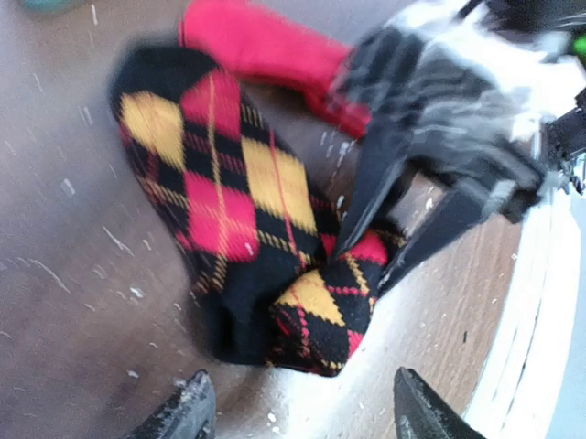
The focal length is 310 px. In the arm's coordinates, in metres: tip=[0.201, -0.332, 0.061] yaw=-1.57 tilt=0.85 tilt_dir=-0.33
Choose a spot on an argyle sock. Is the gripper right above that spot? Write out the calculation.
Argyle sock: pixel (251, 223)
Spot straight below the gripper: (268, 369)
Error right in the picture ≈ -0.013 m
Error up in the picture ≈ 0.070 m
Picture right, in the arm's axes = (cos(yaw), sin(yaw)) = (cos(-1.57), sin(-1.57)) = (0.001, -1.000)
Picture up, in the arm's axes = (-sin(yaw), cos(yaw)) = (1.000, 0.001)
Move = error right × picture right + error up × picture up = -0.013 × (0.001, -1.000) + 0.070 × (1.000, 0.001) = (0.070, 0.013) m
Target = tip + move = (0.201, -0.332) + (0.070, 0.013) = (0.271, -0.319) m
Length of the move = √(0.070² + 0.013²) = 0.071 m
Lined up (within 0.02 m)? 0.071 ≥ 0.02, so no
